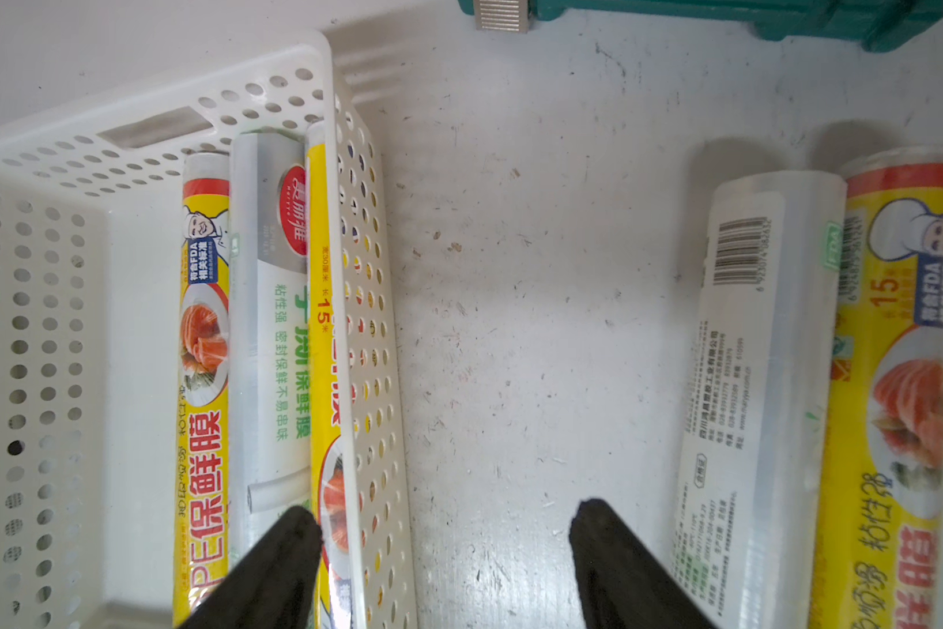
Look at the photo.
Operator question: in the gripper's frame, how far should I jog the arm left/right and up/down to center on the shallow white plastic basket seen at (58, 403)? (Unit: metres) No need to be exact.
0.26 metres left and 0.08 metres down
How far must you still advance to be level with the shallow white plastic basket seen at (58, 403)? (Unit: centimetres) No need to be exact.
~15 centimetres
